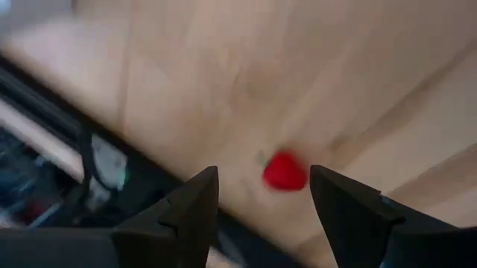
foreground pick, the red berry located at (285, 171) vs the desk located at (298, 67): The desk.
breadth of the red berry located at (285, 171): 3 cm.
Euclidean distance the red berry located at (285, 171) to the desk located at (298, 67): 8 cm.
